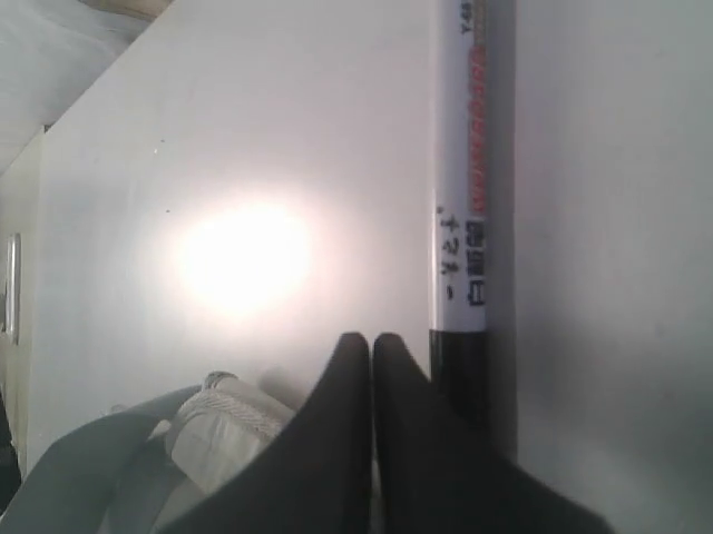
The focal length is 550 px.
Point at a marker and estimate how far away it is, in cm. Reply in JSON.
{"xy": [459, 338], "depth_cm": 12.9}
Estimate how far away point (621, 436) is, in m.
0.105
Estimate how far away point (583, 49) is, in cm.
11.8
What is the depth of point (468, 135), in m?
0.134
